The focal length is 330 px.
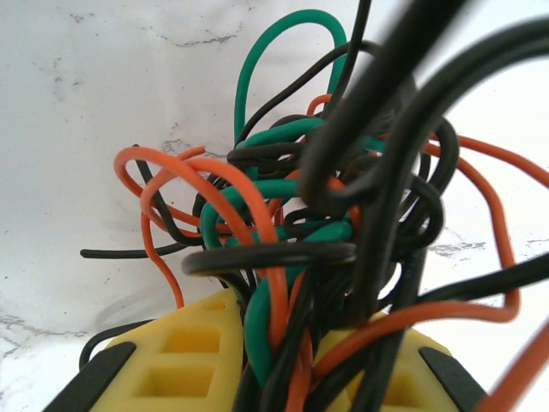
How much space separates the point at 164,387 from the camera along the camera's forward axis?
61mm

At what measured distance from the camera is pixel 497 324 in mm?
135

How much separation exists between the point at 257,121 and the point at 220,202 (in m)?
0.06

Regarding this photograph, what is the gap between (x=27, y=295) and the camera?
107 millimetres

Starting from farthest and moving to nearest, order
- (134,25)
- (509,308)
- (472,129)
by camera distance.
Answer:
(472,129)
(134,25)
(509,308)

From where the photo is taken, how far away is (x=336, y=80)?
104 mm

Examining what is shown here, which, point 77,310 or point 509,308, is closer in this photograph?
point 509,308

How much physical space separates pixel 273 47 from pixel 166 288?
0.288ft

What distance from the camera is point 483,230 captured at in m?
0.13

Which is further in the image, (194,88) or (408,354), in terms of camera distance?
(194,88)

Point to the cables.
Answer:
(317,223)

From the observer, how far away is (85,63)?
3.99 inches

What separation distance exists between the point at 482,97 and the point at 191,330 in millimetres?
126

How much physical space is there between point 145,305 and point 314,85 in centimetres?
9.4

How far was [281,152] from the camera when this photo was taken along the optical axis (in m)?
0.08

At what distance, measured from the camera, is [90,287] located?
110mm

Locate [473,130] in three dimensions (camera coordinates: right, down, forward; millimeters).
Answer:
(74, -28, 123)

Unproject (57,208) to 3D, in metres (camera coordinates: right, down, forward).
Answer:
(-0.068, 0.001, 0.105)
